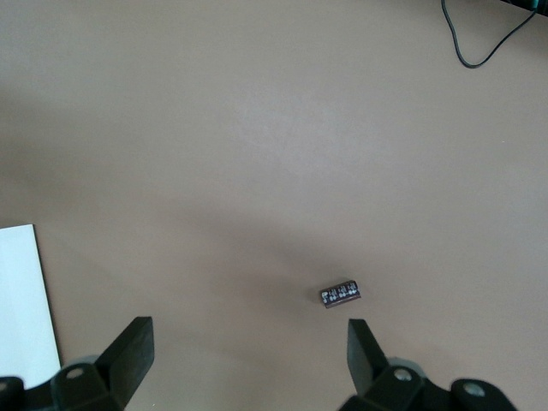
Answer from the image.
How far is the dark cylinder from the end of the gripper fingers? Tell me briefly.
About 40.3 cm.

